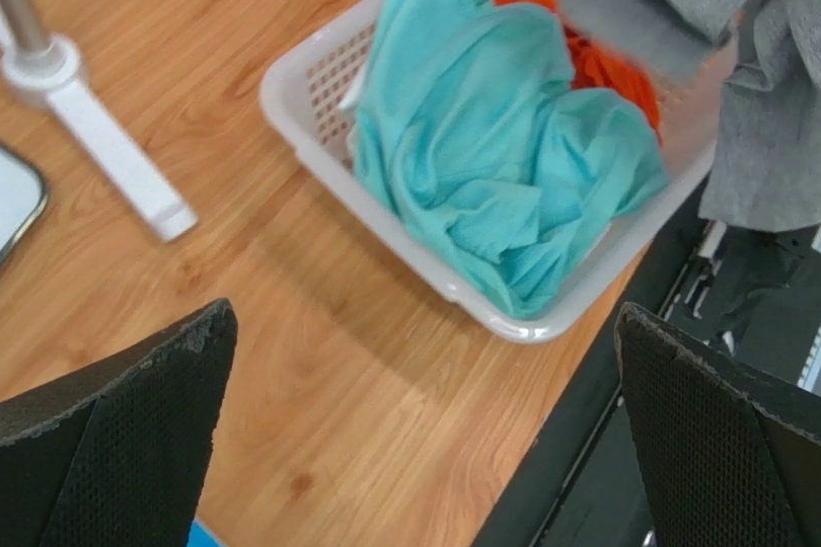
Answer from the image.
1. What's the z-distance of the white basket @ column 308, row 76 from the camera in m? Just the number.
0.472
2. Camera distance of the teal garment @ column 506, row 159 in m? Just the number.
0.459
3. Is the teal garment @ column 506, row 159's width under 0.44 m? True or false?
true
